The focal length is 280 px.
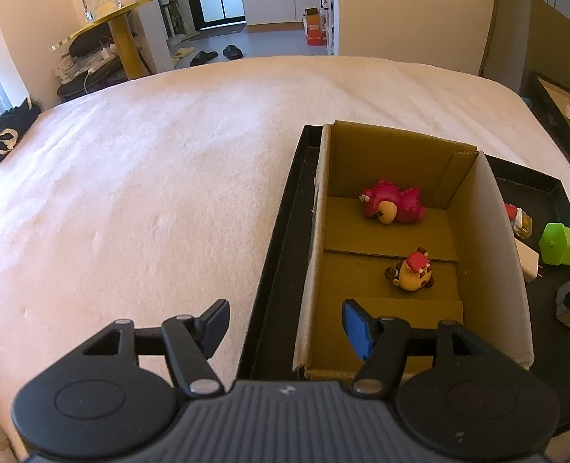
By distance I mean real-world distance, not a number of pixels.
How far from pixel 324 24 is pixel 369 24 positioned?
63.6cm

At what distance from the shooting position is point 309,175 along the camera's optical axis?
311 millimetres

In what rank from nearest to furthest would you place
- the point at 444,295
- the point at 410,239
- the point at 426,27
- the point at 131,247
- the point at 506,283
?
the point at 506,283
the point at 444,295
the point at 410,239
the point at 131,247
the point at 426,27

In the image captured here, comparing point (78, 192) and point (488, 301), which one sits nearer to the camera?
point (488, 301)

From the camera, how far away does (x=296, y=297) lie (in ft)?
0.76

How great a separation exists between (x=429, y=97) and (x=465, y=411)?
535 millimetres

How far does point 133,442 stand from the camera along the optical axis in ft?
0.12

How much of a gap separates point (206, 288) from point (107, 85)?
1.34 m

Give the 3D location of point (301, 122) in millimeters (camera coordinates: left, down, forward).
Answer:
(-24, -161, 388)

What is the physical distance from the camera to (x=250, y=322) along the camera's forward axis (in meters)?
0.20

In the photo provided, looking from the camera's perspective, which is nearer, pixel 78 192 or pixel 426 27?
pixel 78 192

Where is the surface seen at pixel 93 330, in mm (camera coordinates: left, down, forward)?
(198, 101, 226)

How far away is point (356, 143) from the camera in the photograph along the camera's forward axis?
0.23 metres

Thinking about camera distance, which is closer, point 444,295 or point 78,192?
point 444,295

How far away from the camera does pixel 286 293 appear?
0.771 ft

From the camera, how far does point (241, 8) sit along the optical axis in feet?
7.16

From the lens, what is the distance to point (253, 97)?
0.45 m

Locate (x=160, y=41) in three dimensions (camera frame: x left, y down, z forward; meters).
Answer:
(0.780, -1.200, 1.327)

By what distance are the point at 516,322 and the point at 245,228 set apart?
0.819ft

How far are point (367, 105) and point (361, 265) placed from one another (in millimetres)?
301

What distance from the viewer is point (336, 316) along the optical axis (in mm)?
212

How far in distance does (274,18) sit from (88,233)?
2.55 m

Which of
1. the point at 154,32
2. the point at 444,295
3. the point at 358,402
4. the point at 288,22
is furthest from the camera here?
the point at 288,22
